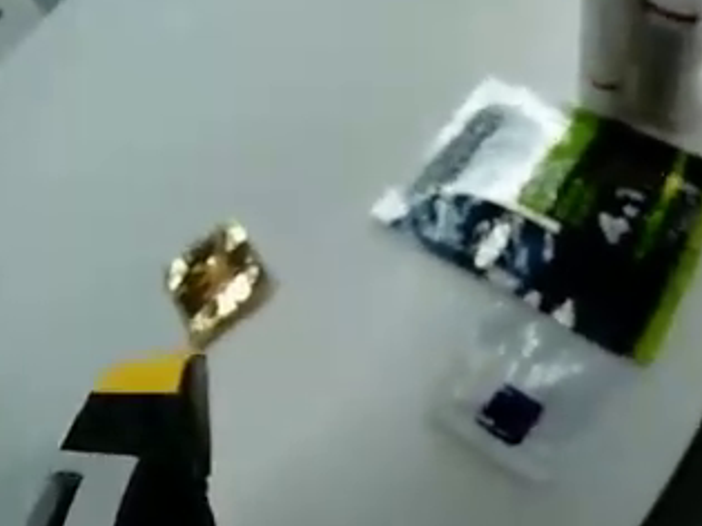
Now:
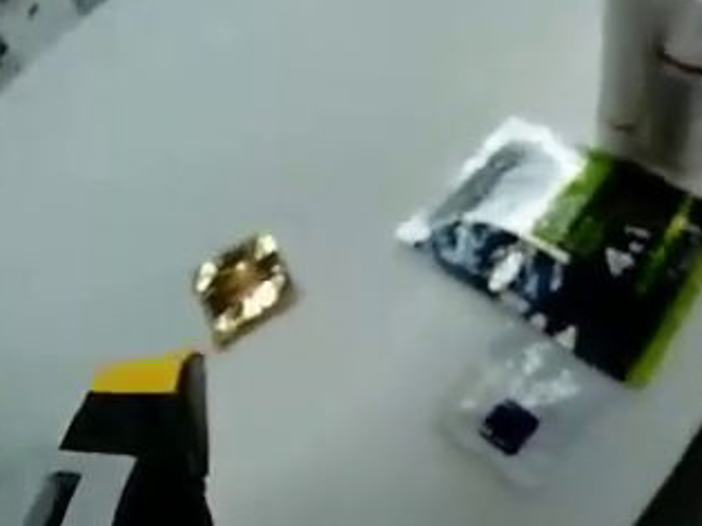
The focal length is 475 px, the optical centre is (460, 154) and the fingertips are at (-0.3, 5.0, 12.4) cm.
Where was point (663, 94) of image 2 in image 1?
[649, 47]
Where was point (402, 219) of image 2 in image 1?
[377, 197]
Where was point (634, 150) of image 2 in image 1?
[620, 109]
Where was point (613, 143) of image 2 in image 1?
[598, 103]
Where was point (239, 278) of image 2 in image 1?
[211, 274]
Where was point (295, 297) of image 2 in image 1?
[270, 289]
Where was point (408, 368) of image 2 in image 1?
[396, 358]
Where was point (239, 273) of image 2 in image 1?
[210, 268]
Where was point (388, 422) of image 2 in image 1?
[379, 417]
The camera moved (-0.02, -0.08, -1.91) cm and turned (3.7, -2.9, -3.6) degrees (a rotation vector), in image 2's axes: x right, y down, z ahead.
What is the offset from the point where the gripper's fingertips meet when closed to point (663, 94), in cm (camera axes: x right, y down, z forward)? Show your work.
Match in image 1: (649, 47)
Lens distortion: significant, but it mostly cancels in the depth
Without the rotation = (649, 47) rotated by (-3.7, 2.9, 3.6) degrees = (681, 90)
Parallax in x = 681 - 663 = 18 px
Pixels from centre = 681 - 460 = 221 px
Depth = (focal length * move right - pixels from centre * move ahead) / parallax = (475 * (-0.02) - 221 * (-1.91)) / 18 = (-9.5 - (-422.11)) / 18 = 412.61 / 18 = 22.9 cm
Right of the camera: about 10.5 cm
Down from the camera: about -3.1 cm
From the fingertips = (right, down, depth) - fingertips = (10.5, -3.1, 22.9) - (-0.3, 5.0, 12.4) = (10.8, -8.1, 10.5) cm
Is that point where the fingertips would close? no
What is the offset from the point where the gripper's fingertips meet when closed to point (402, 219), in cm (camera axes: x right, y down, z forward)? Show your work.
Match in image 1: (377, 197)
Lens distortion: small
Without the rotation = (377, 197) rotated by (-3.7, 2.9, 3.6) degrees = (398, 223)
Parallax in x = 398 - 402 = -4 px, too small to triangulate
Depth: about 28.1 cm
Right of the camera = (x - centre x) * depth / focal length = (402 - 460) * 28.1 / 475 = -3.4 cm
Down from the camera = (y - centre y) * depth / focal length = (219 - 154) * 28.1 / 475 = 3.8 cm
From the fingertips = (right, down, depth) - fingertips = (-3.4, 3.8, 28.1) - (-0.3, 5.0, 12.4) = (-3.1, -1.2, 15.7) cm
Is that point where the fingertips would close? no
